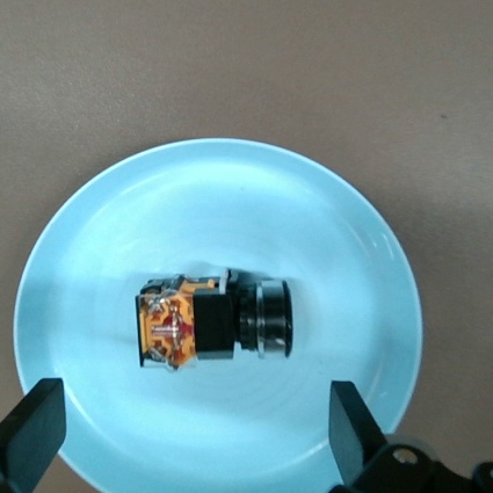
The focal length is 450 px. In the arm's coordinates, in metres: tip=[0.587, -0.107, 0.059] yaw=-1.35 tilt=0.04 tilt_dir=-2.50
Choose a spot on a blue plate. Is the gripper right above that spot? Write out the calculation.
Blue plate: at (219, 434)
Where the gripper would land: (200, 366)
Error right in the picture ≈ 0.007 m
Error up in the picture ≈ -0.047 m
Picture right, in the arm's axes = (cos(yaw), sin(yaw)) = (cos(-1.35), sin(-1.35)) = (0.219, -0.976)
Picture up, in the arm's axes = (-sin(yaw), cos(yaw)) = (0.976, 0.219)
Move = error right × picture right + error up × picture up = 0.007 × (0.219, -0.976) + (-0.047) × (0.976, 0.219) = (-0.044, -0.017) m
Goal = tip + move = (0.587, -0.107) + (-0.044, -0.017) = (0.543, -0.124) m
Distance to move = √((-0.044)² + (-0.017)²) = 0.047 m
Lined up (within 0.02 m)? 0.047 ≥ 0.02, so no
